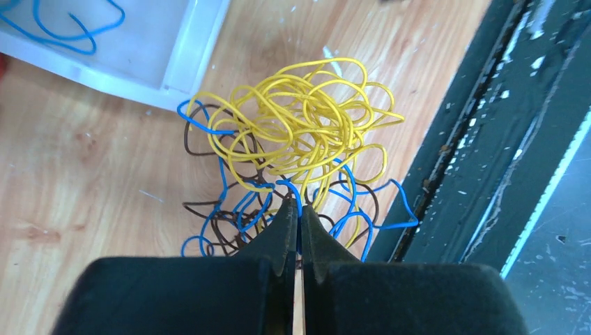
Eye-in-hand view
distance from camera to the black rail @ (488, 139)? Estimated at 30.2 centimetres.
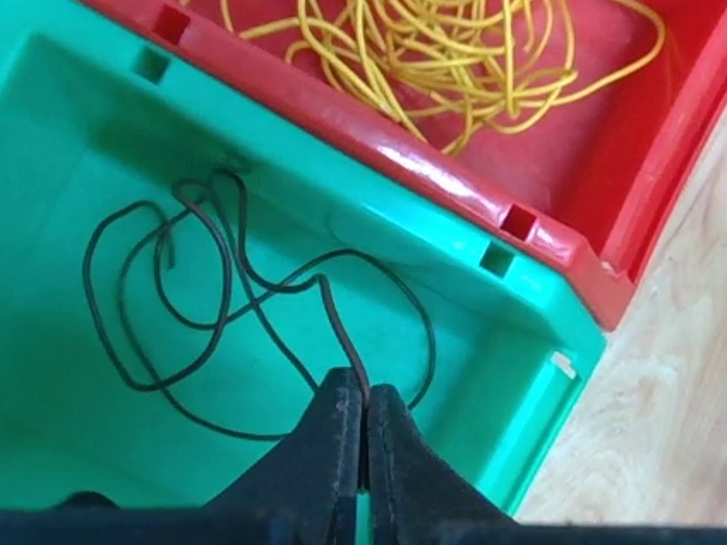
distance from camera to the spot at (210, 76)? Estimated at 16.5 centimetres.
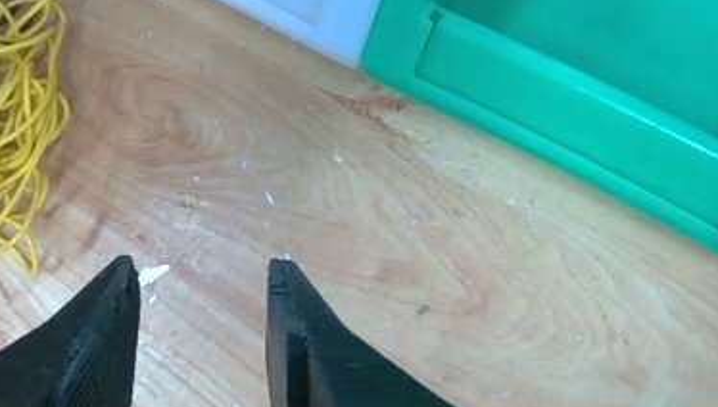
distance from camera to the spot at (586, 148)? Estimated at 22.8 centimetres.
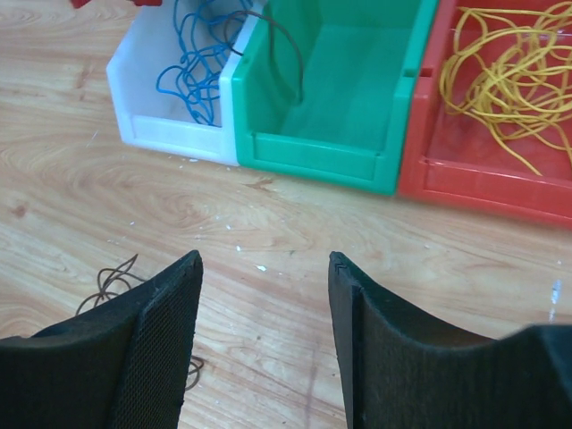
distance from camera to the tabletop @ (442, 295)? Estimated at 25.1 centimetres.
